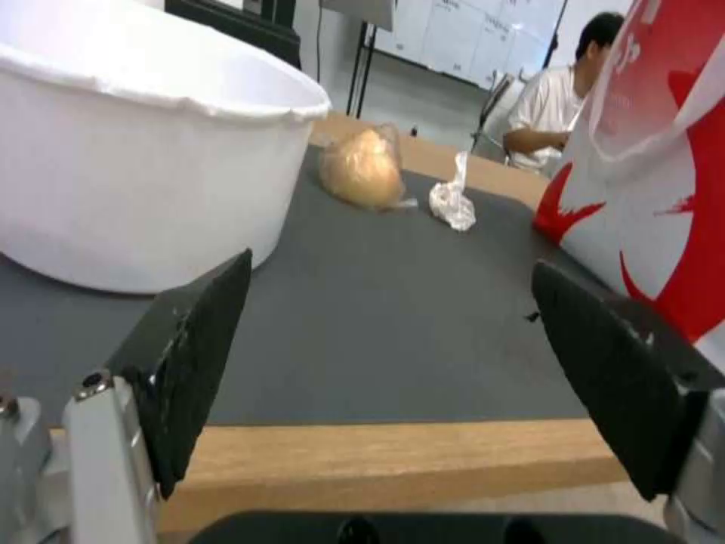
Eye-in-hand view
How far is pixel (306, 461) from where the picture was taken?
Options: 0.271 meters | 0.166 meters
0.166 meters
How far is pixel (100, 146) from where the picture was taken?
Options: 0.157 meters | 0.083 meters | 0.296 meters
0.157 meters
Which has the lower depth value, pixel (206, 160) or pixel (53, 404)?
Options: pixel (53, 404) | pixel (206, 160)
pixel (53, 404)
Which one is more distant from the lens: pixel (114, 207) or pixel (437, 261)?
Options: pixel (114, 207) | pixel (437, 261)
pixel (437, 261)
How far away does pixel (223, 129) sit from the point where this was shot?
Options: 0.260 meters | 0.175 meters
0.175 meters
Now find how far pixel (306, 461) is from pixel (206, 160).
Options: 0.177 meters | 0.078 meters | 0.266 meters | 0.117 meters
0.117 meters
